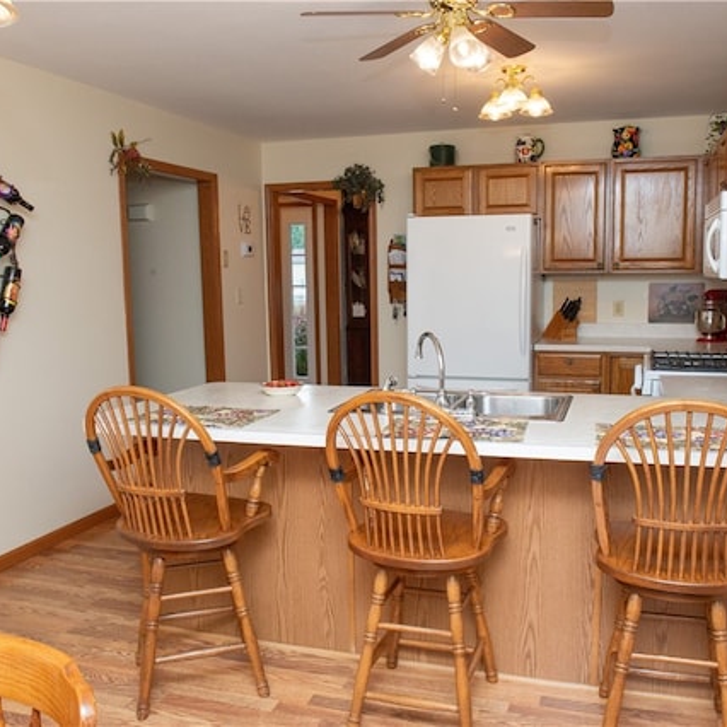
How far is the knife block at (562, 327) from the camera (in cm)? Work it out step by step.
Endpoints: (544, 327), (578, 327)
True span: about 22.3 cm
Apparent span = 578 - 544 = 34 px
Focal length: about 770 px
Distance from the camera = focal length * true span / apparent span = 770 * 22.3 / 34 = 505.0 cm
